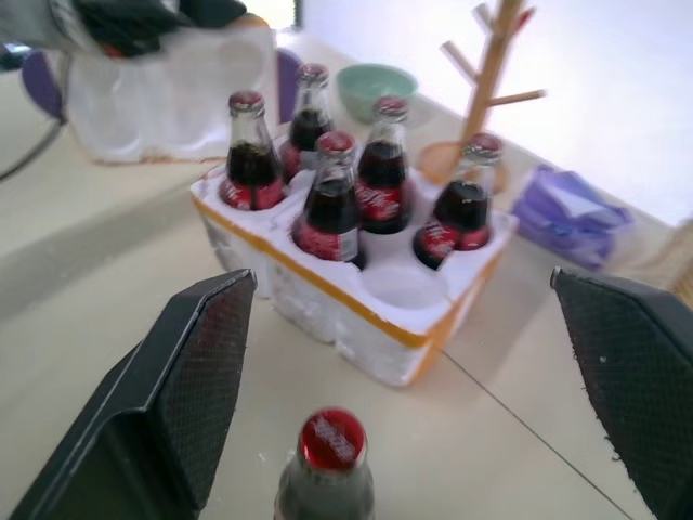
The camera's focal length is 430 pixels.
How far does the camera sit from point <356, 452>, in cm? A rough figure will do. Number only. 17
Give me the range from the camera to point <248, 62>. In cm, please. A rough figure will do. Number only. 51
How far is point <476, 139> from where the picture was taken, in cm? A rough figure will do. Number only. 33
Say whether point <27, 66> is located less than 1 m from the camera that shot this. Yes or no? yes
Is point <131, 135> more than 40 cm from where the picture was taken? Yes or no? yes
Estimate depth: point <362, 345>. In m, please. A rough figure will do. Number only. 0.35
